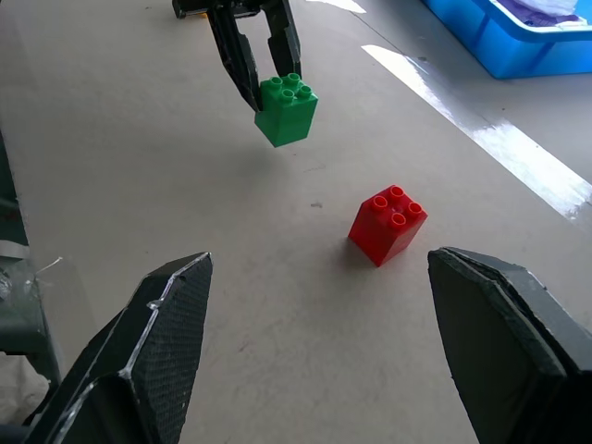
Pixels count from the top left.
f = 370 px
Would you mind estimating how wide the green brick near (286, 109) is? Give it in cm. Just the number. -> 3.5
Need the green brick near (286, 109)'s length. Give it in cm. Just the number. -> 4.9
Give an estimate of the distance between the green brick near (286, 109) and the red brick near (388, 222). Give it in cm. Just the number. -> 9.7
